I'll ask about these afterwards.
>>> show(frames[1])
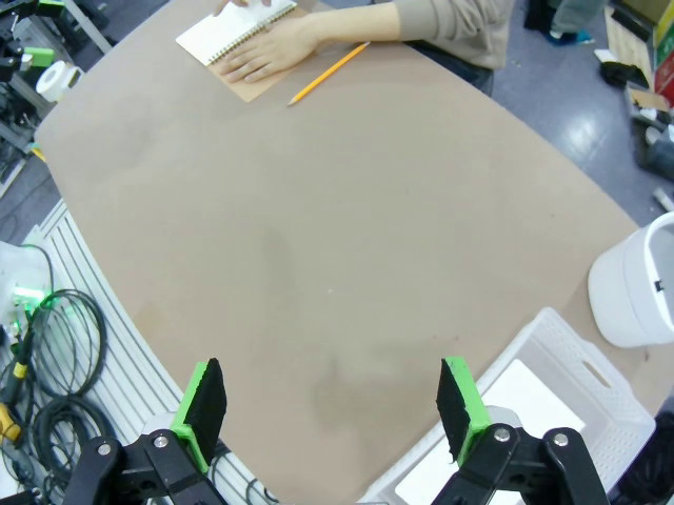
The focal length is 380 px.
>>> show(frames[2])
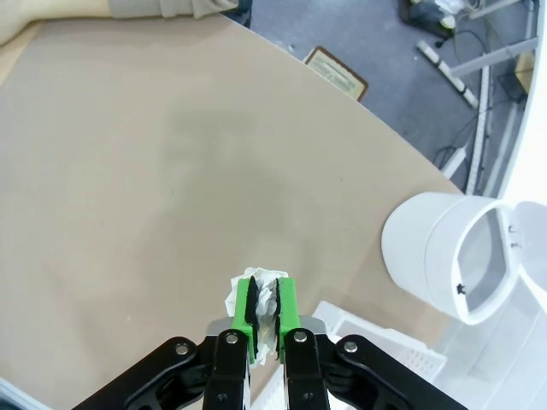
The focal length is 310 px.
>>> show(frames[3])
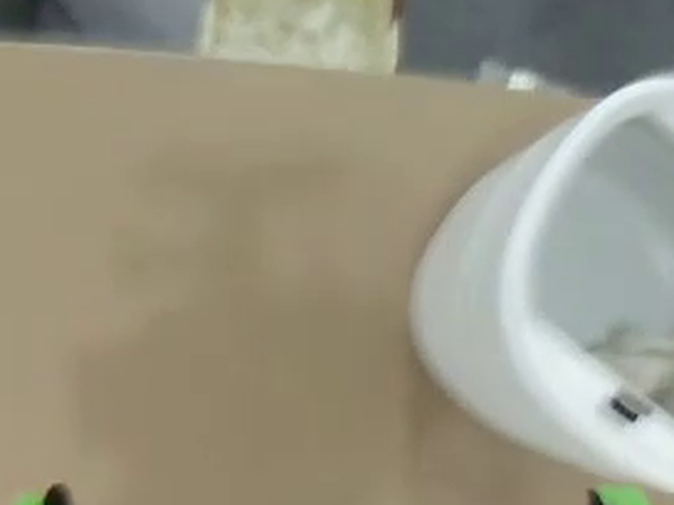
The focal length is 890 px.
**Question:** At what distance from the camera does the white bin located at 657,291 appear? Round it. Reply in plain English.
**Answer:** I'd estimate 16 inches.

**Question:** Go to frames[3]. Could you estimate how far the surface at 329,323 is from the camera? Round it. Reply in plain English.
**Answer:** Close to 16 inches.

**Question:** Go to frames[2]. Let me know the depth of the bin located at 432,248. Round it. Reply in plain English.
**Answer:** Approximately 11 inches.

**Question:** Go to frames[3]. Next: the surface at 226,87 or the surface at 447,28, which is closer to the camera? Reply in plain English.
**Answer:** The surface at 226,87 is nearer the lens.

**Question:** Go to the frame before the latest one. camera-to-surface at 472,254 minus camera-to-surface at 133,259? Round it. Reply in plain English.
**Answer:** The surface at 472,254 is farther by 2 inches.

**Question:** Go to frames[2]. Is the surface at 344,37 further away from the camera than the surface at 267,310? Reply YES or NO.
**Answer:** YES

